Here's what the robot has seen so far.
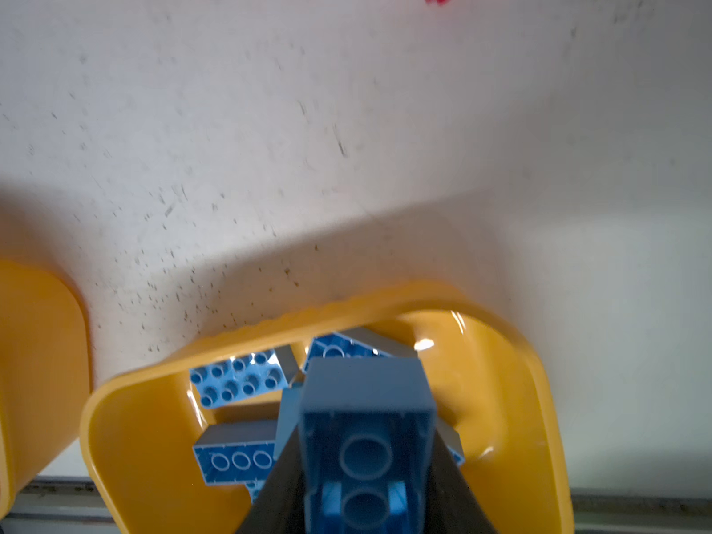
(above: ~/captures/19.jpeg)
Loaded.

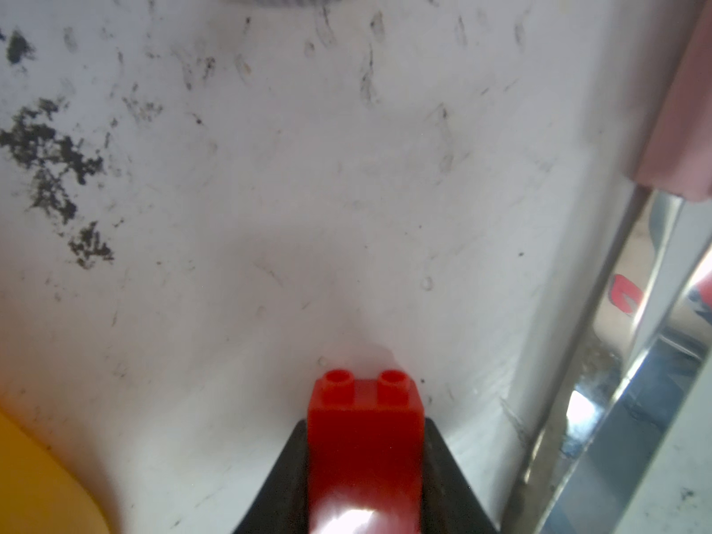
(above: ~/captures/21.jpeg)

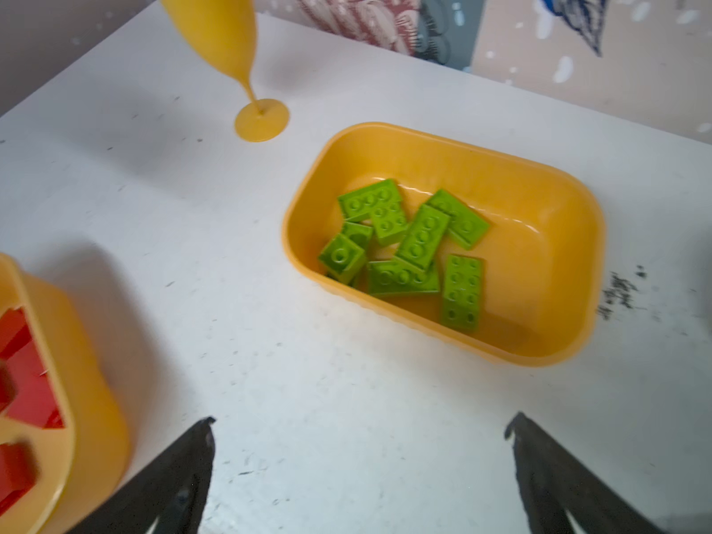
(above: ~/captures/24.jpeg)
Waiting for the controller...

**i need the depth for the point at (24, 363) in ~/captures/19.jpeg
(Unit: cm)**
18.4

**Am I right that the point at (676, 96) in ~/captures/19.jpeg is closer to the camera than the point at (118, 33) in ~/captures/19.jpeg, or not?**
Yes

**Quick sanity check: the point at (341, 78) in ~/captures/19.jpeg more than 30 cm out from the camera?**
No

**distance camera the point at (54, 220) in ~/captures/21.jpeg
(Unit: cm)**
9.3

